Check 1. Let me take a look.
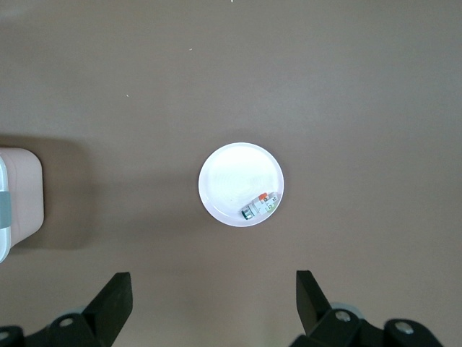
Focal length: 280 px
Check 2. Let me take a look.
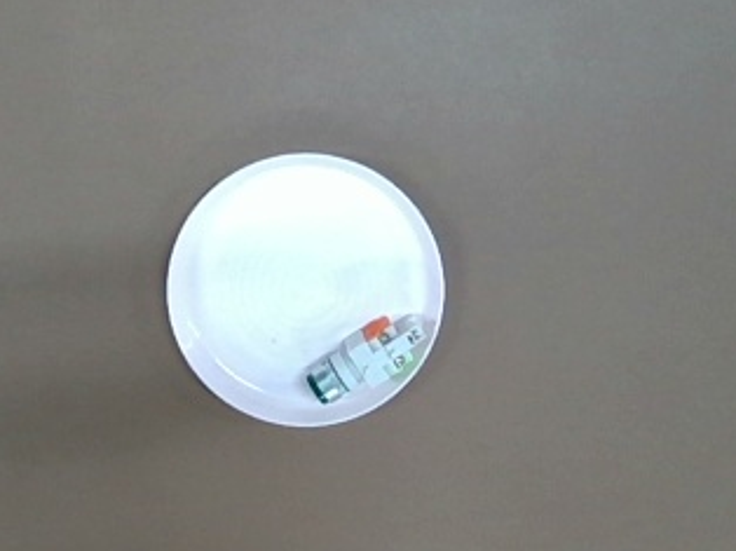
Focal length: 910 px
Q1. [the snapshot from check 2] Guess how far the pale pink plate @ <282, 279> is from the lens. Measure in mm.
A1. about 617 millimetres

